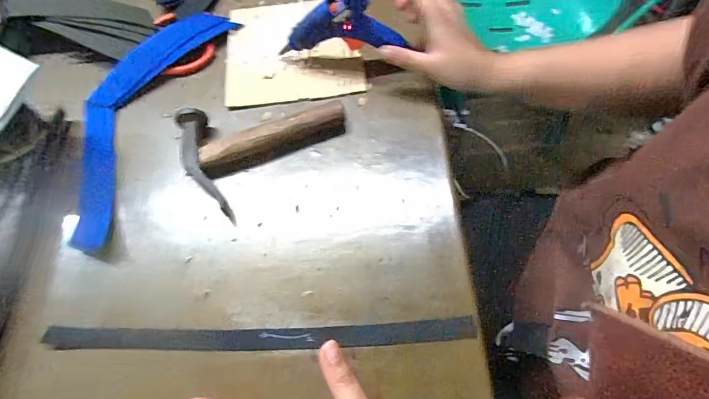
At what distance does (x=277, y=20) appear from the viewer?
19.15 inches

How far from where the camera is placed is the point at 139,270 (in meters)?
0.357

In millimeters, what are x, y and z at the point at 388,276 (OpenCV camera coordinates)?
(30, 69, 348)

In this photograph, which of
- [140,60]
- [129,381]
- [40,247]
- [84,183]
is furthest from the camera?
[140,60]

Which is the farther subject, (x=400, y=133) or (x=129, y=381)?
(x=400, y=133)

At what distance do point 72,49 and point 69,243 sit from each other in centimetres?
27.0

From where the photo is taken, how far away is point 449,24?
15.48 inches

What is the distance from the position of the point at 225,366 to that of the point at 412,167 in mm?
245

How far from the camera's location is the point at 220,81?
0.460 metres

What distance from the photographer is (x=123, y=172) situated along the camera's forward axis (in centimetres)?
41.3

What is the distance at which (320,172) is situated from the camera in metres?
0.393

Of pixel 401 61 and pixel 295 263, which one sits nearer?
pixel 295 263

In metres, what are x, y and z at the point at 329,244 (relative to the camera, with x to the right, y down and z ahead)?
(-0.023, 0.042, 0.362)

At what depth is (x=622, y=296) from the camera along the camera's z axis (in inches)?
9.76

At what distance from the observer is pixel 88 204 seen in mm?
388

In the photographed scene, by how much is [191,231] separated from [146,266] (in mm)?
49

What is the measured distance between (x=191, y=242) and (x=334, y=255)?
13.5 cm

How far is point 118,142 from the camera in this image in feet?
1.409

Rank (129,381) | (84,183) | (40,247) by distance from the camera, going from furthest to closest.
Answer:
(84,183) → (40,247) → (129,381)

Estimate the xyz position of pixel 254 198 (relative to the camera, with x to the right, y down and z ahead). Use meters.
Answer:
(-0.099, -0.001, 0.385)

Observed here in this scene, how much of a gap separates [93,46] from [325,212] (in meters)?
0.344

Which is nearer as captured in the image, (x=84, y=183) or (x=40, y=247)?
(x=40, y=247)

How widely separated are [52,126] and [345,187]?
31.8 centimetres
